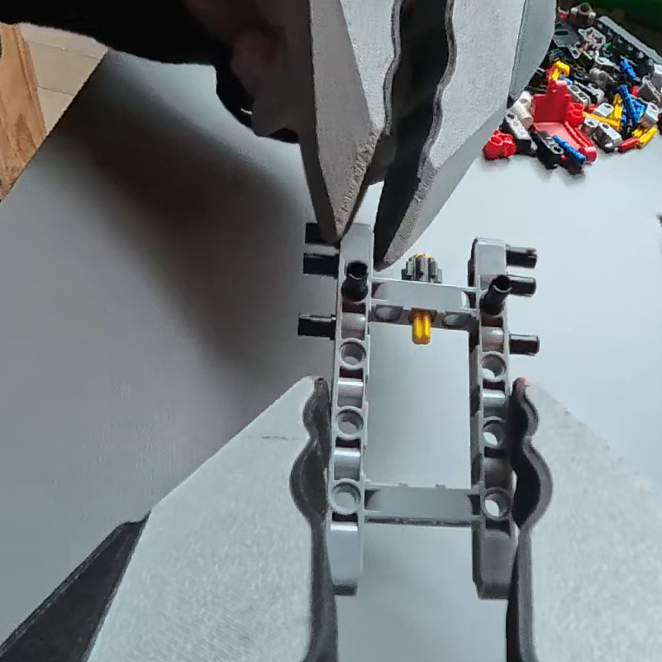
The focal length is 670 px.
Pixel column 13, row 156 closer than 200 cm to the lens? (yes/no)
yes
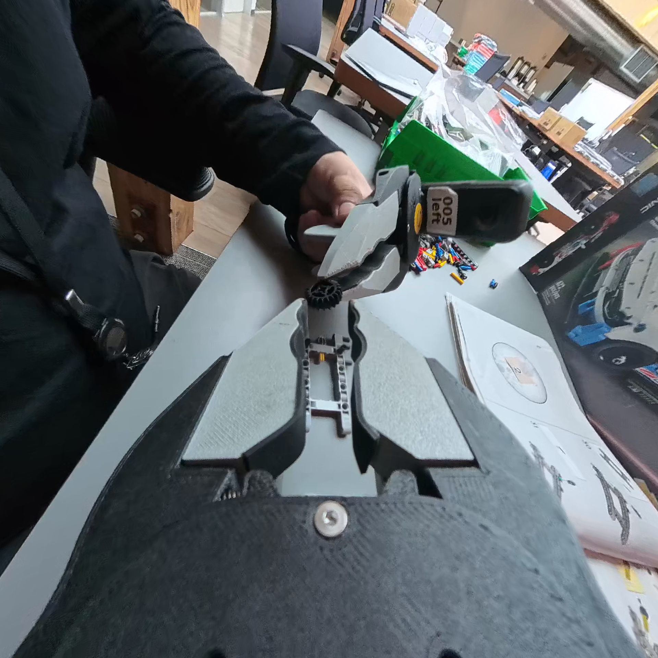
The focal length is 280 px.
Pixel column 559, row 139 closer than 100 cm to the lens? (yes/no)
no
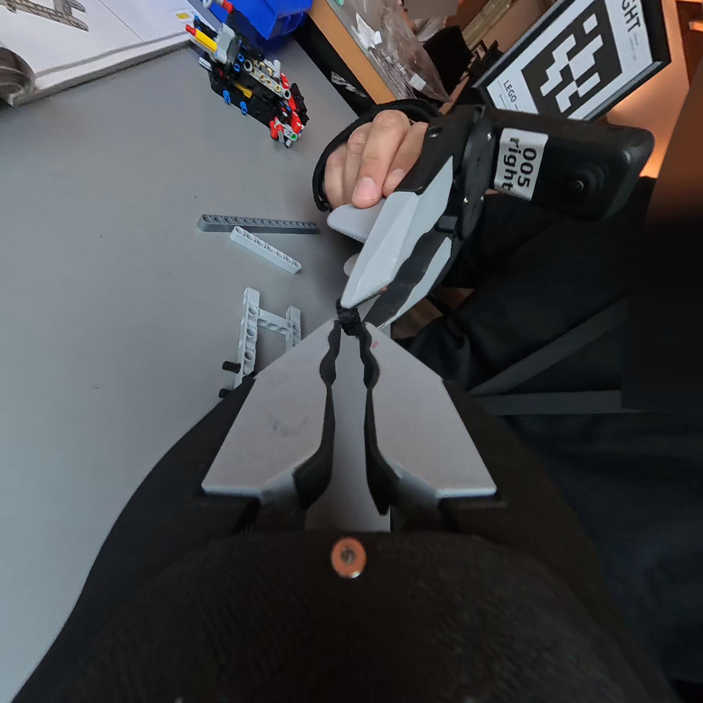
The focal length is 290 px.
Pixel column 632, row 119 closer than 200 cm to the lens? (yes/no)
no
